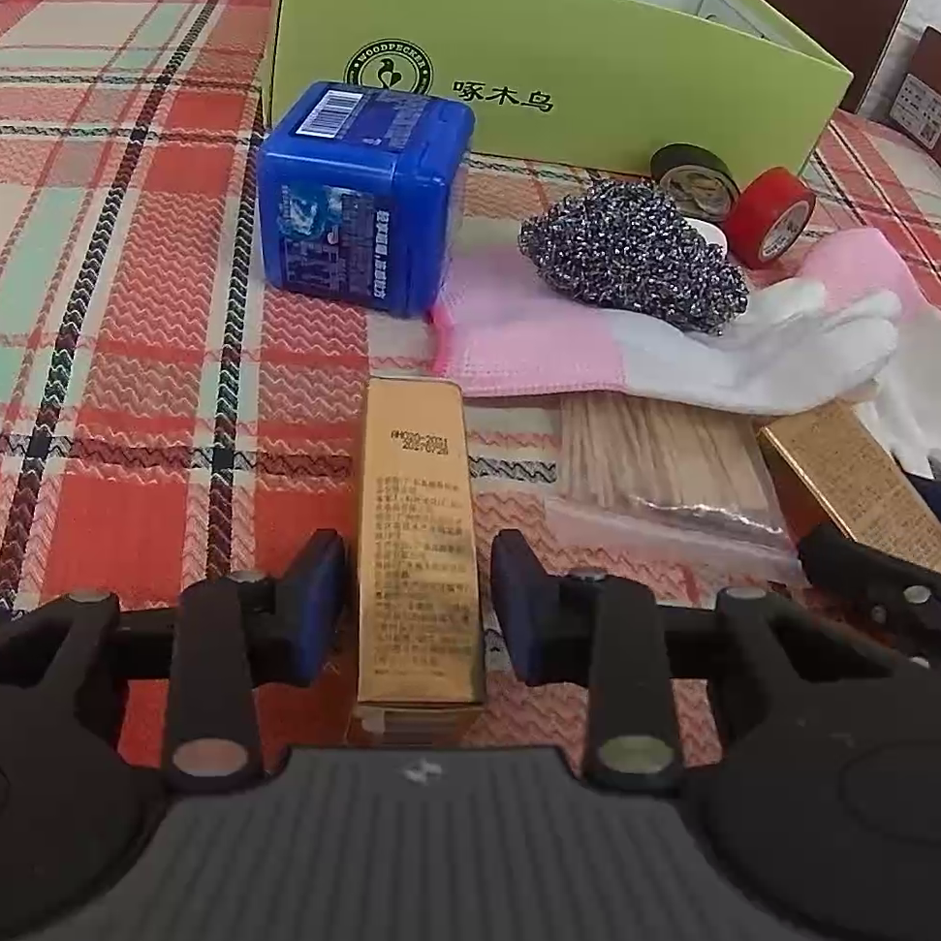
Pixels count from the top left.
In the real world, how wide is the blue mint box at [360, 169] in centimetres?
5.8 centimetres
For this image, determine the depth of the brown box at [419, 584]. Report lengths in centimetres.
12.9 centimetres
Checking: how far is the blue mint box at [360, 169] from my camera right now in centimetres?
19.3 centimetres
What is the Euclidean distance between the lime green box at [590, 46] and the brown box at [419, 584] in centimetres?
23.8 centimetres
